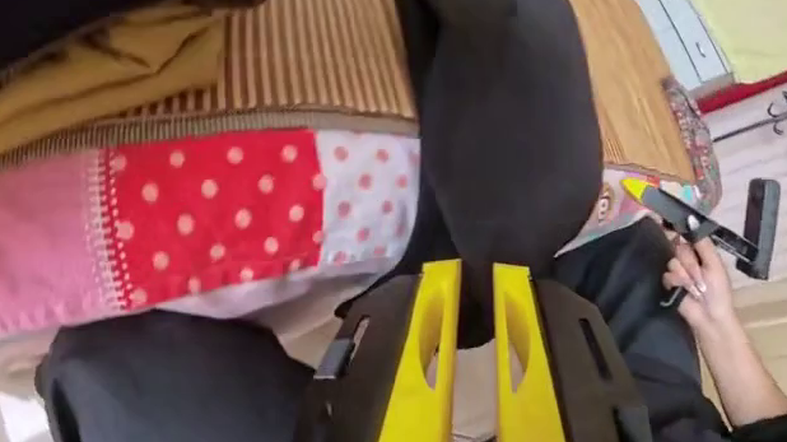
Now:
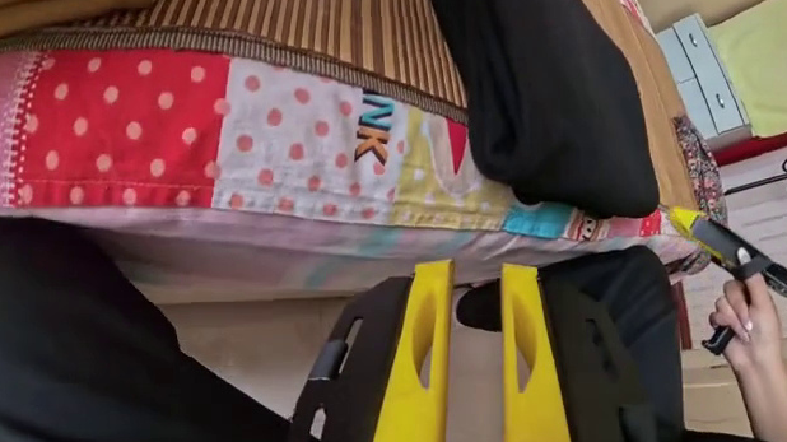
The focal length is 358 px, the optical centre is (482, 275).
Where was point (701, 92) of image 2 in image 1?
[680, 42]
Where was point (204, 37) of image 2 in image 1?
[284, 114]
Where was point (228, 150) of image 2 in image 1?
[331, 218]
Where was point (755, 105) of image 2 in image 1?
[736, 51]
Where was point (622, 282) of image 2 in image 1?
[633, 251]
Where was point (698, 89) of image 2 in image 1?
[678, 40]
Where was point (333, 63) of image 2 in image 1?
[400, 119]
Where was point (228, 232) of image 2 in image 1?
[328, 281]
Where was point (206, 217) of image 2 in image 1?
[313, 275]
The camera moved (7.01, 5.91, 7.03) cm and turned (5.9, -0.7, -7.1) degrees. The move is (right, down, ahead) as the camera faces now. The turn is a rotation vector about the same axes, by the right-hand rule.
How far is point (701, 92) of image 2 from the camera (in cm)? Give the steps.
Match in image 1: (680, 42)
Lens distortion: too large to triangulate
Depth by eye ≈ 241.5 cm
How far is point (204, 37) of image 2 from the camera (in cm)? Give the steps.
Match in image 1: (284, 114)
Lens distortion: too large to triangulate
Depth by eye ≈ 18.2 cm
